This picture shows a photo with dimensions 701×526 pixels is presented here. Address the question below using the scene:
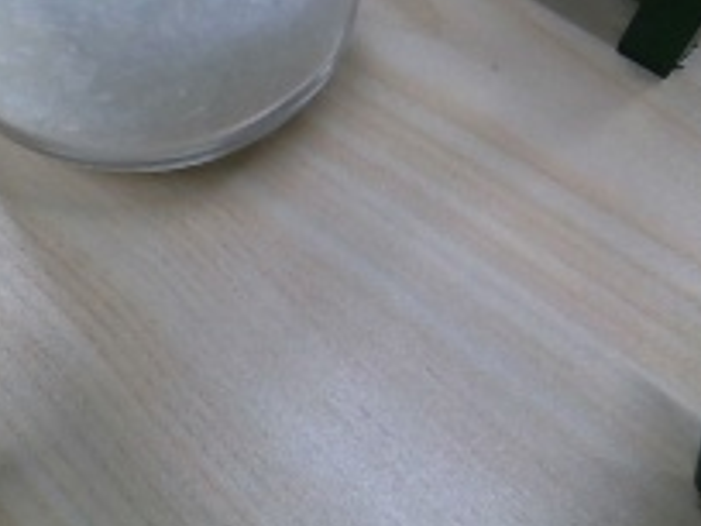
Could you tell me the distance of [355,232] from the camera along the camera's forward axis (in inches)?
5.68

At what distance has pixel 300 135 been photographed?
0.504ft

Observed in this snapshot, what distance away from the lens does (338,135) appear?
6.11 inches

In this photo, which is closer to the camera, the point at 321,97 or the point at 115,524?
the point at 115,524

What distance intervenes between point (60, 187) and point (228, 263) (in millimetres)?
37

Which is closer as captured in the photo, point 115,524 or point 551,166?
point 115,524

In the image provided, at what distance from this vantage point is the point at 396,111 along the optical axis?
0.160m

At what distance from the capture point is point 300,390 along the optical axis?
12.7 centimetres

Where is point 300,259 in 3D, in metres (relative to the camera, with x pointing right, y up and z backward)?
(-0.010, 0.001, -0.140)

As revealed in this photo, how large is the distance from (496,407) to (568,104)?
71 millimetres

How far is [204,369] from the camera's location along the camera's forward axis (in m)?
0.127

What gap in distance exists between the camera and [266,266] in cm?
13.8

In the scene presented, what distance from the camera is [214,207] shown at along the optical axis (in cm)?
14.4

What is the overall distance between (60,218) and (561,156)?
0.331ft

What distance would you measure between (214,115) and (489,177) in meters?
0.056

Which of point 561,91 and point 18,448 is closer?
point 18,448

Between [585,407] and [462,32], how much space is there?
0.086m

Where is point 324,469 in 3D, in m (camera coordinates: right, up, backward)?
(-0.004, -0.034, -0.121)

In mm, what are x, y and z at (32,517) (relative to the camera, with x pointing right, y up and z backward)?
(-50, -40, -111)

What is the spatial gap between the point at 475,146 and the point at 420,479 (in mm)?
70

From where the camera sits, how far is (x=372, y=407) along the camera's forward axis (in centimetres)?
12.7
